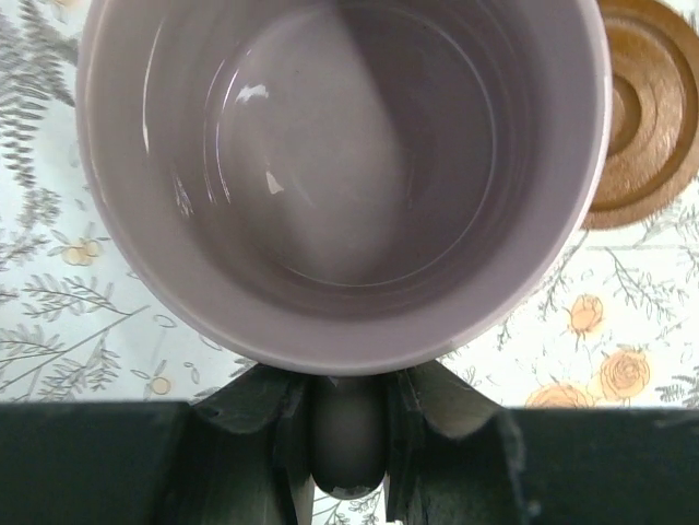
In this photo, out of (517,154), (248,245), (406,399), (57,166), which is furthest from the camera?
(57,166)

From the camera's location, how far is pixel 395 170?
5.19 inches

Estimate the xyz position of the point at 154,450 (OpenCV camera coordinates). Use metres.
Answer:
(-0.013, 0.013, 0.032)

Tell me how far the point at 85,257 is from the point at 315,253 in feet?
0.514

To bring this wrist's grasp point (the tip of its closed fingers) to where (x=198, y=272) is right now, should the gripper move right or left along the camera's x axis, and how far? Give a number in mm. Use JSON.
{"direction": "left", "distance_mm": 35}

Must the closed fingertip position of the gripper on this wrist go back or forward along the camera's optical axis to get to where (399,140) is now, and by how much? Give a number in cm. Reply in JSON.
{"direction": "back", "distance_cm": 1.8}

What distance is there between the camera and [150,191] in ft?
0.329

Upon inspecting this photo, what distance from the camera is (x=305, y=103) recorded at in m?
0.130

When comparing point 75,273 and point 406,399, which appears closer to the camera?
point 406,399

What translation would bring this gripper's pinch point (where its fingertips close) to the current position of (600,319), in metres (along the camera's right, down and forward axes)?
(0.127, 0.009, 0.087)

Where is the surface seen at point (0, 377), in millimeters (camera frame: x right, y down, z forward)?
(-177, 59, 241)

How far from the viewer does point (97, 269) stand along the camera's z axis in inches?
9.26

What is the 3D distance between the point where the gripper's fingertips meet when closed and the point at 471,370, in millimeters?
114

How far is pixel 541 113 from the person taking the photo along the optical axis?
0.301 feet

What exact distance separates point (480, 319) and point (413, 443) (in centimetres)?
3.0

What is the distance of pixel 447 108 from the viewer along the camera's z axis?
4.88 inches

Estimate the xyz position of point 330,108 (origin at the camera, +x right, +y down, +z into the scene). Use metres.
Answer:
(-0.005, -0.042, 0.130)

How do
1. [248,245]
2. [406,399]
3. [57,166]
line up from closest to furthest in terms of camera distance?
[406,399] < [248,245] < [57,166]

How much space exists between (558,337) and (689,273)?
75 millimetres

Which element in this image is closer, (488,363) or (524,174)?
(524,174)

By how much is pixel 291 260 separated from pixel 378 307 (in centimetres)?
3.7

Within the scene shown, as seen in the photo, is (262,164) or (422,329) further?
(262,164)

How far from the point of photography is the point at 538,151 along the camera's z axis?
0.301ft

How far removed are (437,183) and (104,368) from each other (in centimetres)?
20.1

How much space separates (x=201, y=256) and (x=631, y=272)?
219mm

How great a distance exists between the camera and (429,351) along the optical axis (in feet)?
0.288

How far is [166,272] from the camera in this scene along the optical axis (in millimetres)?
93
